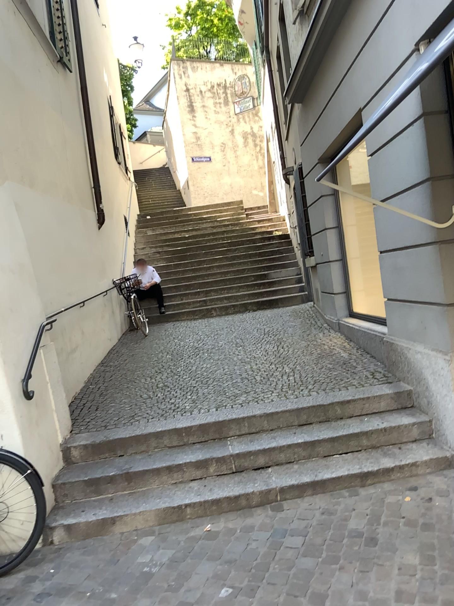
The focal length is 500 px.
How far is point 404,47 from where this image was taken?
10.5ft

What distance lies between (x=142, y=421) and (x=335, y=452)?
59.2 inches

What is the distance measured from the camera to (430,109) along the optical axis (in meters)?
3.18

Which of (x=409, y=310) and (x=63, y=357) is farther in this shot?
(x=63, y=357)

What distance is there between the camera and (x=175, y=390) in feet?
15.4

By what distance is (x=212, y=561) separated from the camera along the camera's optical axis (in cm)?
267

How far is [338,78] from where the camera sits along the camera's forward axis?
469 centimetres

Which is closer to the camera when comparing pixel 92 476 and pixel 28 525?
pixel 28 525

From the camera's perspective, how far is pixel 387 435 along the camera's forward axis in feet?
11.9

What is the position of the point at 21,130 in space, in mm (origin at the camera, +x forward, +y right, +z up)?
(4496, -1842, 1523)

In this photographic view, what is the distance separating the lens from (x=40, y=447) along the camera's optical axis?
11.1ft

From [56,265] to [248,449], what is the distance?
2615 mm

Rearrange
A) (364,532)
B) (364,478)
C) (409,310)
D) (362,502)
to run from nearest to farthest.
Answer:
(364,532) → (362,502) → (364,478) → (409,310)

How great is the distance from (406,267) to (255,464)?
1760 millimetres

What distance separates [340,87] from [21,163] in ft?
9.62

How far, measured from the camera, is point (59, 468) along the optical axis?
11.6ft

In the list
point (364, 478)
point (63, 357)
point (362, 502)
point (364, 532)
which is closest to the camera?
point (364, 532)

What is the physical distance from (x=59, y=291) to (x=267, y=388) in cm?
216

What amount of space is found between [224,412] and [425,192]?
216 centimetres

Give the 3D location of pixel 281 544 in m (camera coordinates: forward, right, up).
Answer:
(2.72, 0.29, -1.31)

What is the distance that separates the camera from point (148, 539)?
2965mm

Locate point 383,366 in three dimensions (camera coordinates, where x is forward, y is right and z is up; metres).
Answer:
(4.55, 1.40, -0.59)
